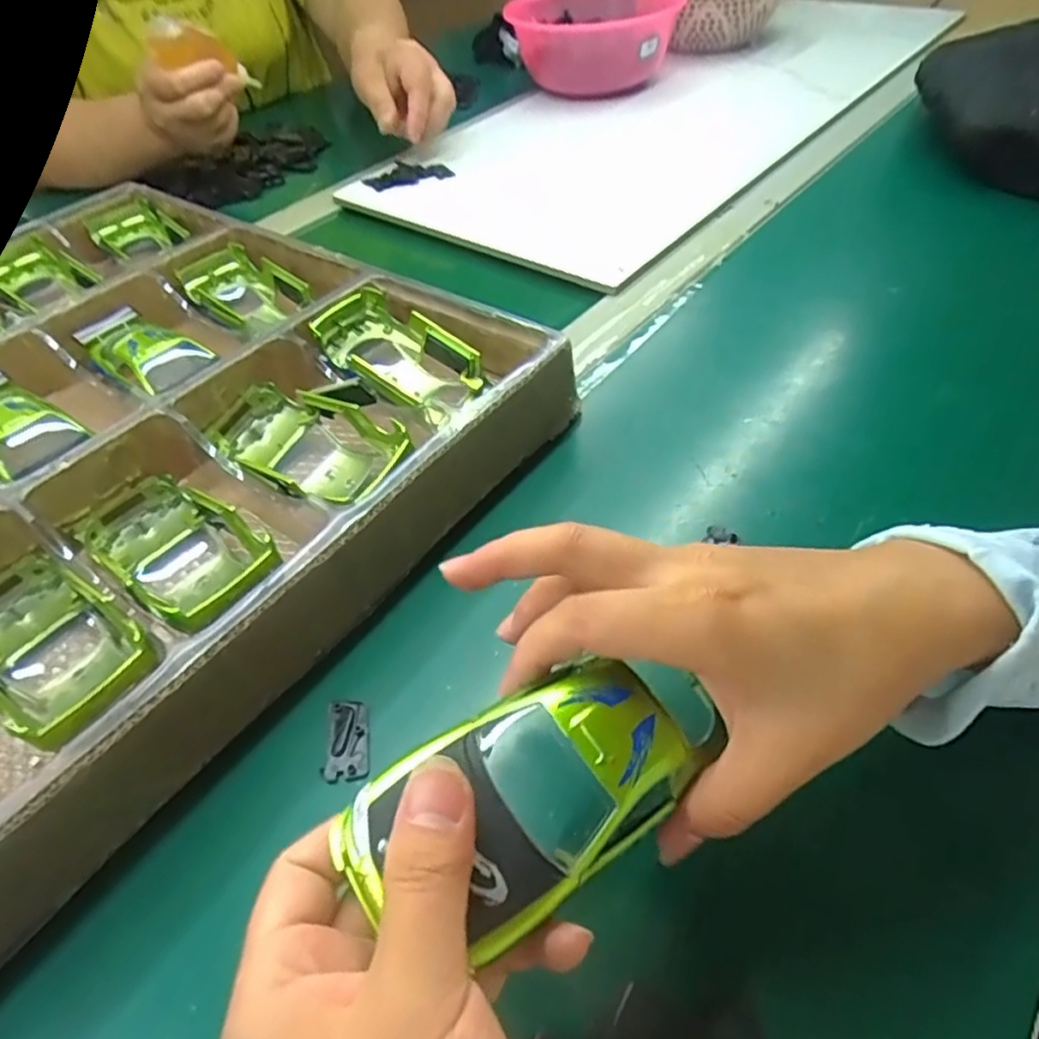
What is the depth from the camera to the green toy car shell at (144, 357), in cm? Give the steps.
Edges: (73, 335), (217, 359)
Actual size across the line of sight ≈ 9.4 cm
Size in the image = √((217 − 73)² + (359 − 335)²) = 146 px
Focal length ≈ 670 px
Depth = focal length × actual size / size in the image = 670 × 9.4 / 146 = 43.1 cm
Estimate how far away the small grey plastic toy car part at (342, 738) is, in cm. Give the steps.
Edges: (345, 700), (345, 782)
Actual size across the line of sight ≈ 3.3 cm
Size in the image = 782 − 700 = 82 px
Depth = focal length × actual size / size in the image = 670 × 3.3 / 82 = 27.0 cm
